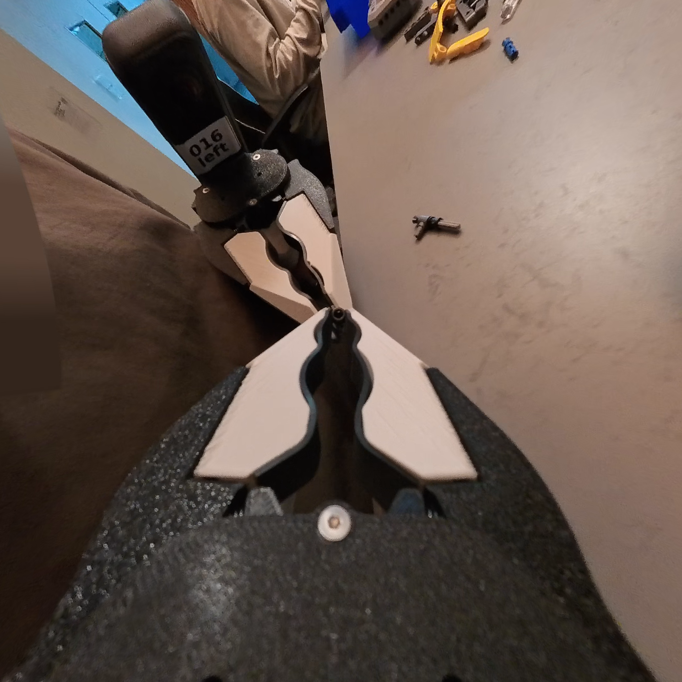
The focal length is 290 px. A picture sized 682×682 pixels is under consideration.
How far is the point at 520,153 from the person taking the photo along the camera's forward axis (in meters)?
0.175

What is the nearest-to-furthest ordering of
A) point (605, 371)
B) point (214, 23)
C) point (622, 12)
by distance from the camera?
1. point (605, 371)
2. point (622, 12)
3. point (214, 23)

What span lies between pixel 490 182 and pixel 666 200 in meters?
0.086

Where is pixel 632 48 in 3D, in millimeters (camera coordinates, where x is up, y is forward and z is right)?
(156, 153, 156)

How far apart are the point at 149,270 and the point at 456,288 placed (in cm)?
19.4

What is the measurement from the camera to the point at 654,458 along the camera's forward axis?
94 mm

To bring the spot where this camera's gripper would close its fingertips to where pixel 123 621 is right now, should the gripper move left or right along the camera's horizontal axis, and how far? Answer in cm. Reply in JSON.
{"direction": "left", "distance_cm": 3.1}

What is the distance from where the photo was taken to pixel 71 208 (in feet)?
0.597

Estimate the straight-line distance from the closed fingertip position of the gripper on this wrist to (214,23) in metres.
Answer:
1.164

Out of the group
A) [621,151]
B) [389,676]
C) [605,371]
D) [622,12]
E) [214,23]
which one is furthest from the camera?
[214,23]

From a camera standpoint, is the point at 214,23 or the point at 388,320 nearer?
the point at 388,320

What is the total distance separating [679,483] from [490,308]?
0.091 m

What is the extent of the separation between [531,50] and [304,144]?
104.1 cm

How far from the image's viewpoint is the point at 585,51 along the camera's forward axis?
0.561 ft

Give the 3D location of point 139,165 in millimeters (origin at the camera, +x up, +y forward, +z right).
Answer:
(1866, 3040, -2138)

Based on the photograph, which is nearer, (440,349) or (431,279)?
(440,349)

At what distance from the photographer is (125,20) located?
131 mm

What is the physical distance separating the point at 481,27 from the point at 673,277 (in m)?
0.288

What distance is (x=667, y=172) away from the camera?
0.122 m

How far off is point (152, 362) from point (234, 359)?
0.156ft

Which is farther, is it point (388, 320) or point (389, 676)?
point (388, 320)

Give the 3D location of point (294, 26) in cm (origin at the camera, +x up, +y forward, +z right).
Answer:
(88.5, 80.6, -13.1)

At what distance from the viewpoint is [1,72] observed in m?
2.382

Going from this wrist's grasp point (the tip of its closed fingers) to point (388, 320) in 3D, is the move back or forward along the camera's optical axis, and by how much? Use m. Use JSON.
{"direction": "forward", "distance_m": 0.041}

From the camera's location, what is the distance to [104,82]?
10.293ft

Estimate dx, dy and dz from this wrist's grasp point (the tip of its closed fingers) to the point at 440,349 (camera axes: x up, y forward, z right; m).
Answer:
(-0.019, 0.007, 0.056)

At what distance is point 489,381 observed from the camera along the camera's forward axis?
0.137 metres
